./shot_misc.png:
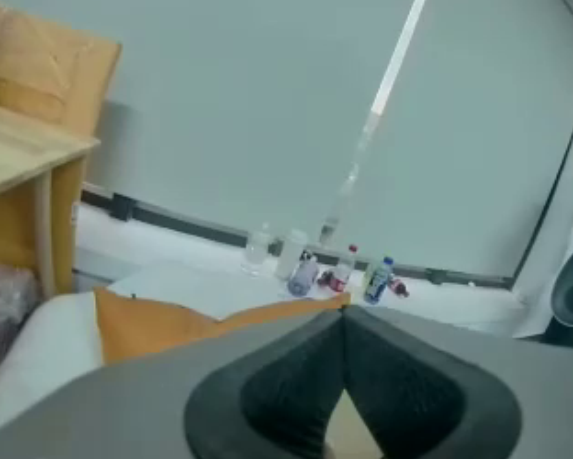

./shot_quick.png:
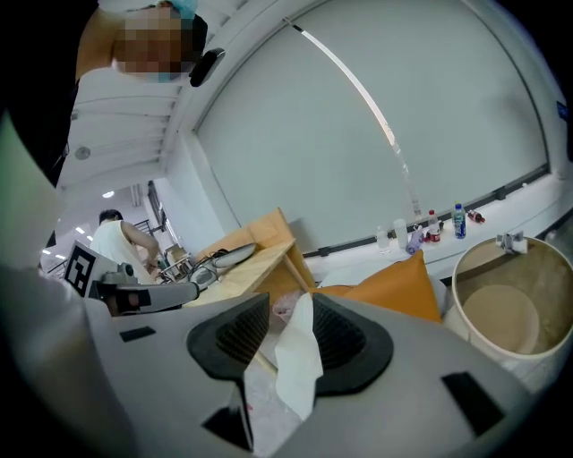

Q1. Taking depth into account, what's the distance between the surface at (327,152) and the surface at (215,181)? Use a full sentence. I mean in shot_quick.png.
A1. The vector from the surface at (327,152) to the surface at (215,181) has a length of 142.0 cm.

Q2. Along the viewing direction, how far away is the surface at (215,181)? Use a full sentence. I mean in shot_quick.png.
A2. The estimated depth of the surface at (215,181) from the camera is 159.5 cm.

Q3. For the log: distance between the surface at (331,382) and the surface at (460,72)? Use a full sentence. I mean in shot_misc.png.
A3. A straight line from the surface at (331,382) to the surface at (460,72) would be 147.1 cm long.

